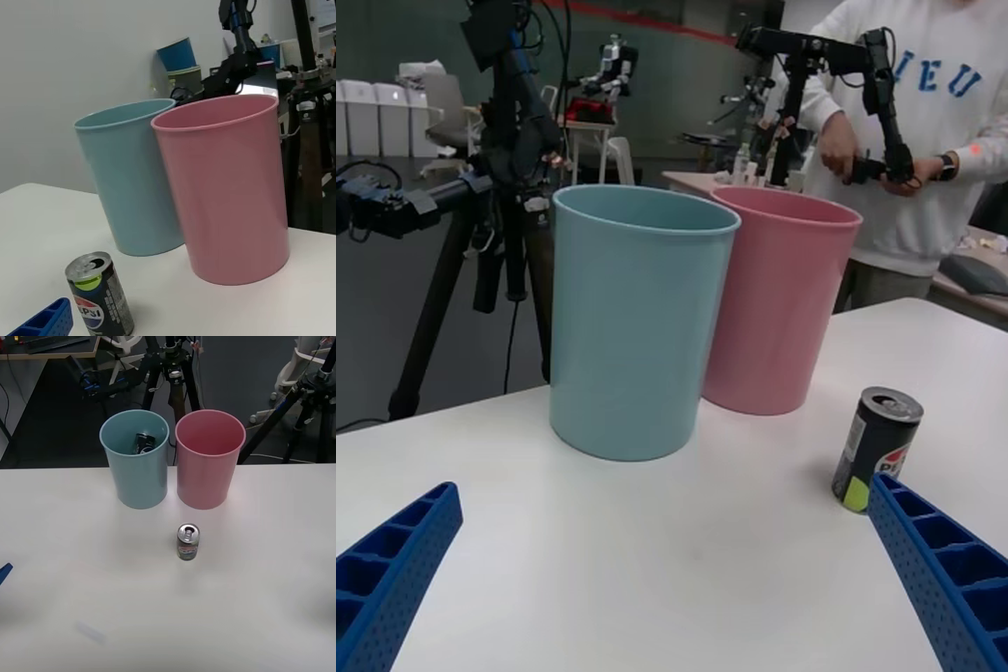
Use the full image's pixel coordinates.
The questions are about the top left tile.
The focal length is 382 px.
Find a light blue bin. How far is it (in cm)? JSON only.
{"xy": [126, 176], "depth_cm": 55.6}
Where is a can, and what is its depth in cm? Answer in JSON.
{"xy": [101, 302], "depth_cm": 41.7}
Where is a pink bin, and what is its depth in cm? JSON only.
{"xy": [228, 195], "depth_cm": 45.1}
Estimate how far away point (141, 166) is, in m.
0.553
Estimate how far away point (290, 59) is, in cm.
282.6
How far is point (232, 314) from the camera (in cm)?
45.9
